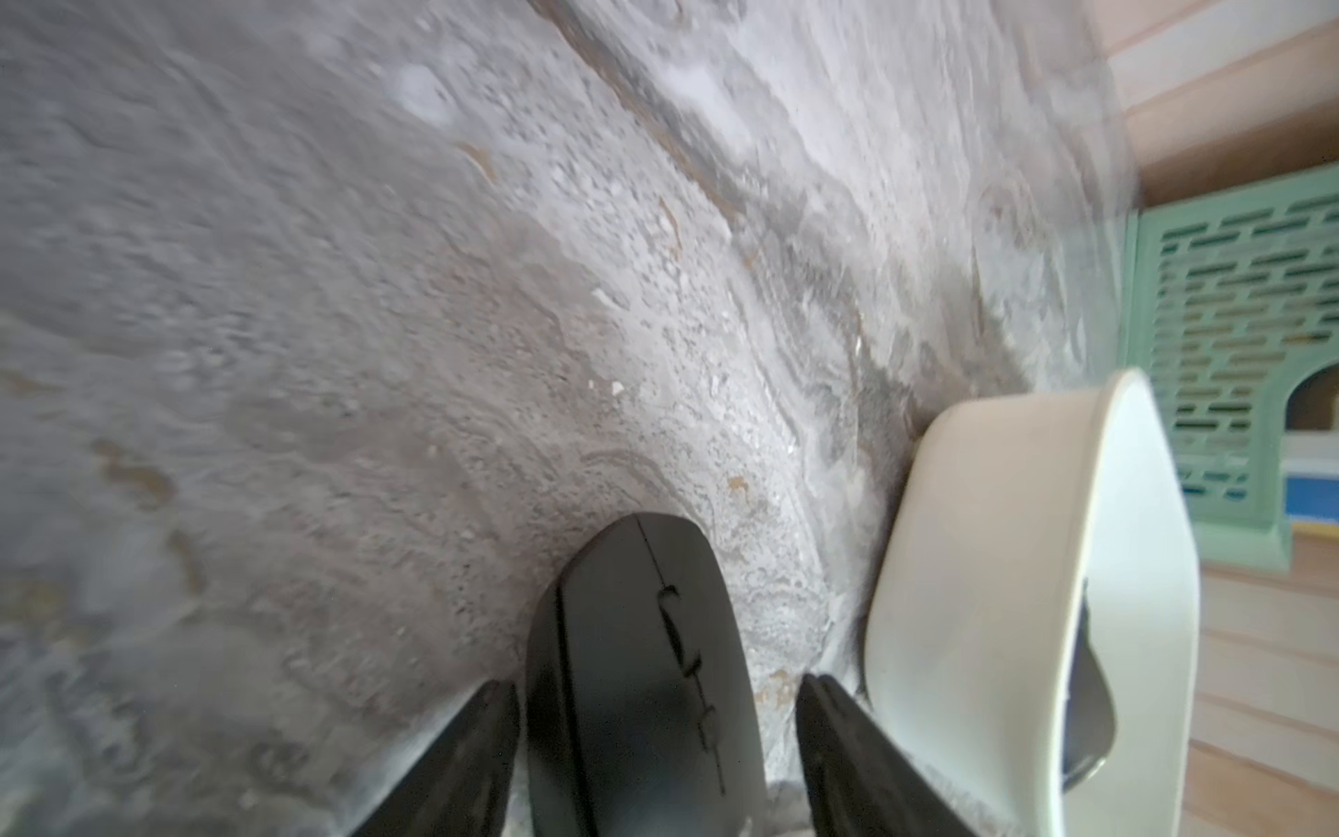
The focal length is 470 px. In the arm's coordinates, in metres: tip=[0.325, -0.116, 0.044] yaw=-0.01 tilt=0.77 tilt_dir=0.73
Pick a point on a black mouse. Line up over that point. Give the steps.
Black mouse: pixel (638, 616)
Where the gripper would land: (658, 693)
Error right in the image ≈ -0.001 m
Error up in the image ≈ 0.014 m
Image right, in the arm's axes = (cos(yaw), sin(yaw)) = (cos(-0.01), sin(-0.01)) = (1.000, -0.010)
Image up, in the arm's axes = (-sin(yaw), cos(yaw)) = (0.010, 1.000)
Move = error right × image right + error up × image up = -0.001 × (1.000, -0.010) + 0.014 × (0.010, 1.000) = (-0.001, 0.014) m
Target = tip + move = (0.325, -0.116) + (-0.001, 0.014) = (0.324, -0.102) m
Length of the move = √((-0.001)² + 0.014²) = 0.014 m
Lined up before moving (within 0.02 m)? 0.014 < 0.02, so yes
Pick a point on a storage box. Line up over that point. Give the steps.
Storage box: pixel (978, 543)
Where the gripper would land: (658, 693)
Error right in the image ≈ 0.122 m
Error up in the image ≈ 0.015 m
Image right, in the arm's axes = (cos(yaw), sin(yaw)) = (cos(-0.01), sin(-0.01)) = (1.000, -0.010)
Image up, in the arm's axes = (-sin(yaw), cos(yaw)) = (0.010, 1.000)
Move = error right × image right + error up × image up = 0.122 × (1.000, -0.010) + 0.015 × (0.010, 1.000) = (0.122, 0.014) m
Target = tip + move = (0.325, -0.116) + (0.122, 0.014) = (0.447, -0.102) m
Length of the move = √(0.122² + 0.014²) = 0.123 m
Lined up before moving (within 0.02 m)? 0.123 ≥ 0.02, so no
